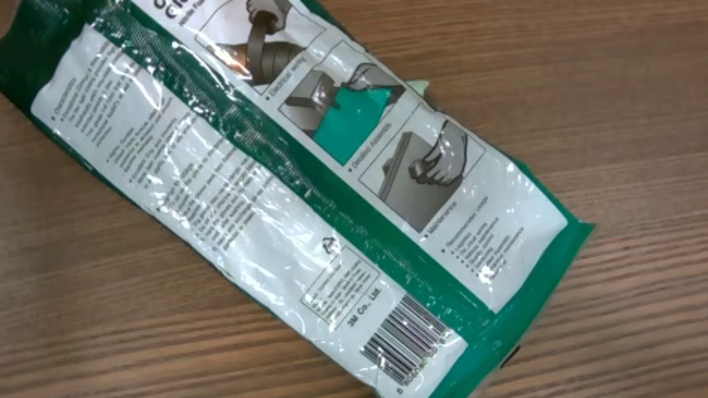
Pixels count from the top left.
If you scatter-plot the objects' pixel coordinates on matplotlib's default y-up axes without inverting them, which of the package or the barcode is plotted lower?
the package
If you crop this photo from the bottom edge upward, is the package the last of the two to be cut away, compared with the barcode?
yes
